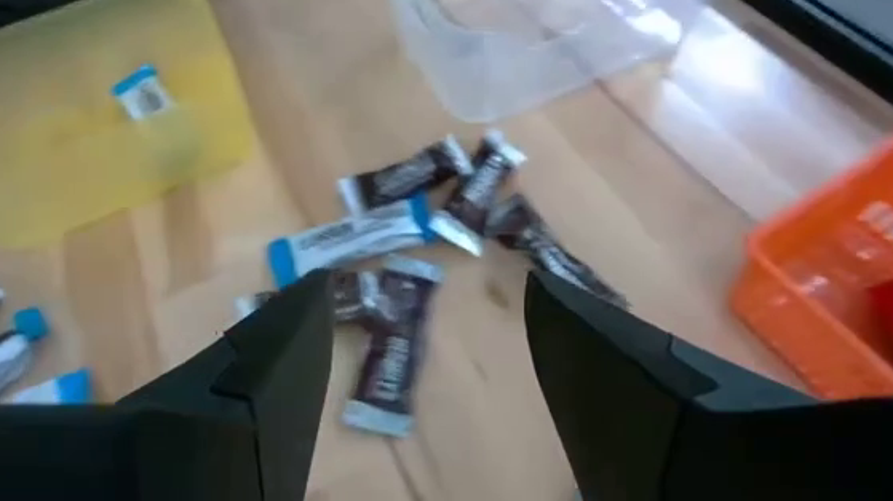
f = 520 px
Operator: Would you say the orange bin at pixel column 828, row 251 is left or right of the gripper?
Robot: right
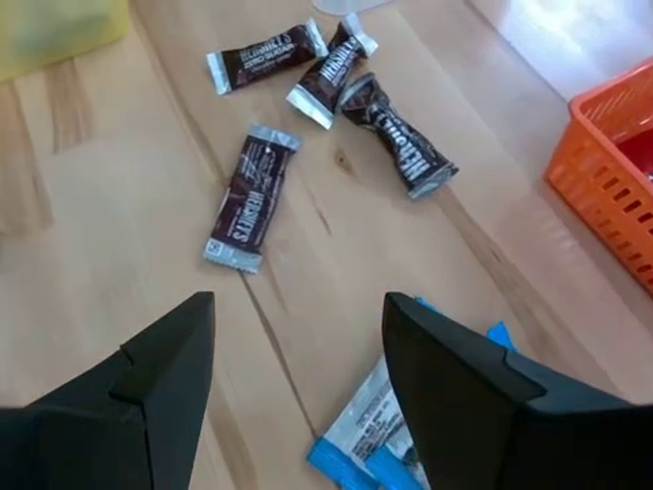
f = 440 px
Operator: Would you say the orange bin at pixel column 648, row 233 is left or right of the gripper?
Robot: right
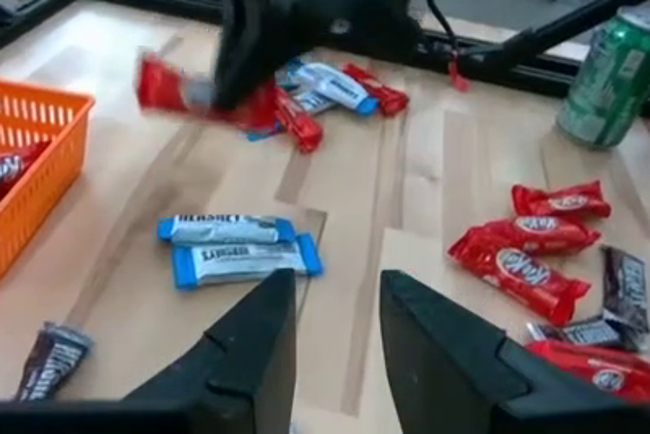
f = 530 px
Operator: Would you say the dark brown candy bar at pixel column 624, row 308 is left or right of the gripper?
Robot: right
